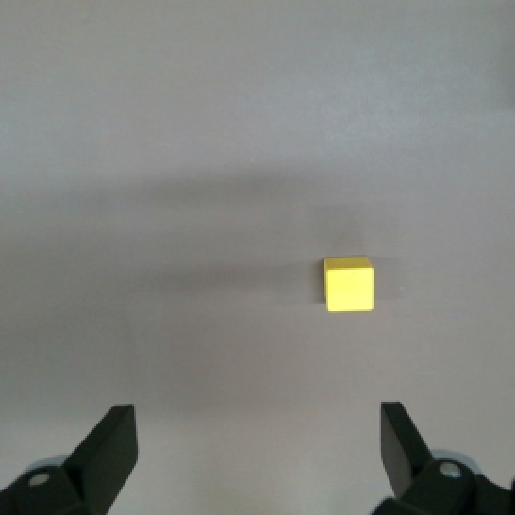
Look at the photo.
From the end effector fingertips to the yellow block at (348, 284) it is 0.297 m.
